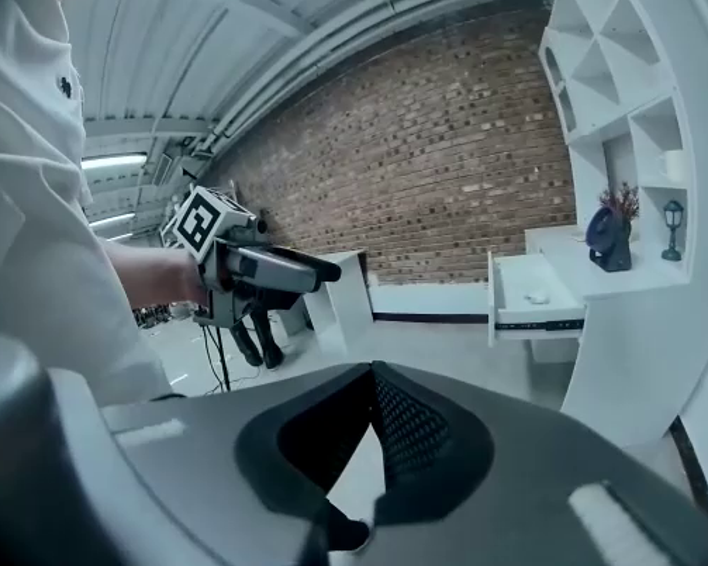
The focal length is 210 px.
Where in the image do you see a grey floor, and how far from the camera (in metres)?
[415, 338], 1.693 metres

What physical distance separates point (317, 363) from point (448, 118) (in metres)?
2.144

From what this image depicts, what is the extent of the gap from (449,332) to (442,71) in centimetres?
205.9

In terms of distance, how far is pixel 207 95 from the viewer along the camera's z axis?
1667 millimetres

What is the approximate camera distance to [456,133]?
119.0cm

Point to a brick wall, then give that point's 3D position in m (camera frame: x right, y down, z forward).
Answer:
(431,175), at (0.579, -0.813, 1.412)

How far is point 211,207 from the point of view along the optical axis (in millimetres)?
199

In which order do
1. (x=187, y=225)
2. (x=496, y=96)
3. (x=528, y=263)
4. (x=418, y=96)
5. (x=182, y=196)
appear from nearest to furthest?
1. (x=187, y=225)
2. (x=528, y=263)
3. (x=496, y=96)
4. (x=418, y=96)
5. (x=182, y=196)

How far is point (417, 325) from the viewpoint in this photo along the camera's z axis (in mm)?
1857

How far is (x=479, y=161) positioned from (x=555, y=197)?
0.596 m

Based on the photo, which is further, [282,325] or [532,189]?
[282,325]

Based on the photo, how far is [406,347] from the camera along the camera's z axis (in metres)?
1.620

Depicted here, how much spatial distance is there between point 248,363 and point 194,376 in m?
0.635

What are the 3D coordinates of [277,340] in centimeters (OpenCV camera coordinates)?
(-82.5, 62.2, 224.6)

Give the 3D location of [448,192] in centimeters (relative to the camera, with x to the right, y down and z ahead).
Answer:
(69.9, -67.4, 139.6)

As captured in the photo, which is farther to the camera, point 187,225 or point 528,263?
point 528,263

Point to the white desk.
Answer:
(627, 278)

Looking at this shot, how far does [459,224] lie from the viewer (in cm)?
143.9

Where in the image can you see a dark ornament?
[608, 241]

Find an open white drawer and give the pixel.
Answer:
[542, 323]

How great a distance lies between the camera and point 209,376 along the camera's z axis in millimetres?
1801

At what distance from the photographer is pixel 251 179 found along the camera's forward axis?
2.520 metres
